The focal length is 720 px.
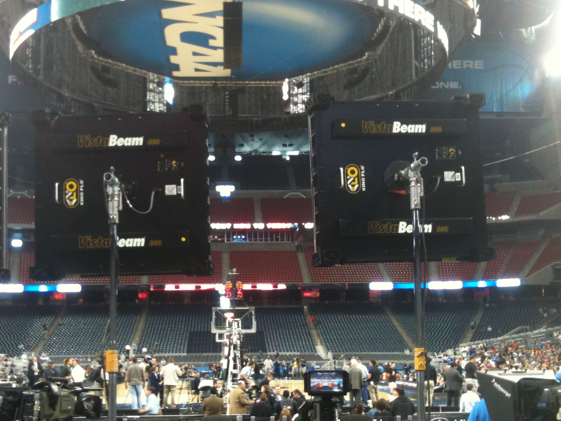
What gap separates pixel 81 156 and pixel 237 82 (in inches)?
496

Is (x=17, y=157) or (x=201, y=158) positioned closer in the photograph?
(x=201, y=158)

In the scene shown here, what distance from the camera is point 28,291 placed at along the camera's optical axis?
40.5m

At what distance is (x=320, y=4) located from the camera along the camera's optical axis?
55.5 ft

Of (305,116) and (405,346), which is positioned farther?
(405,346)

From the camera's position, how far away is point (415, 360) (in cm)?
560

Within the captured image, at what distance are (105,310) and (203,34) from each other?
26298 millimetres

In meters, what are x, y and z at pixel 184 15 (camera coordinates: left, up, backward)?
(2.08, 4.20, -15.75)

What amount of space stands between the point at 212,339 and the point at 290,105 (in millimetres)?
17205

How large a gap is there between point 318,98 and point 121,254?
2.34 meters

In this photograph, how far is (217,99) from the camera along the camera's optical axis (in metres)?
25.8

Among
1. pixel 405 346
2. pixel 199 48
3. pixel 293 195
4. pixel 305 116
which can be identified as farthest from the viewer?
pixel 293 195

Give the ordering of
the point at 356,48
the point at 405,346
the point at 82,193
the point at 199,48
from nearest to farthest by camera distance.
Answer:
the point at 82,193 → the point at 199,48 → the point at 356,48 → the point at 405,346

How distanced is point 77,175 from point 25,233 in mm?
37474

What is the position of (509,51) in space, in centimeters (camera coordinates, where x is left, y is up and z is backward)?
(-1193, 826, -3883)

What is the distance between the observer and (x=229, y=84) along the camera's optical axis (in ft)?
64.4

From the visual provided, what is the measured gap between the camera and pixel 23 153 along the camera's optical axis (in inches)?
1653

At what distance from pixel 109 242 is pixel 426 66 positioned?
15.1m

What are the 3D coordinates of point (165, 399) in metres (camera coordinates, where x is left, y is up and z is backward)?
(3.06, -5.05, -19.00)

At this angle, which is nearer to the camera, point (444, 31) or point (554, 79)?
point (444, 31)

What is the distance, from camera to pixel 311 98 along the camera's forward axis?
22.8 ft

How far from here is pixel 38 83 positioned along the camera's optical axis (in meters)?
19.2

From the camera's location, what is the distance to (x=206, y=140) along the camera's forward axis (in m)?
6.96
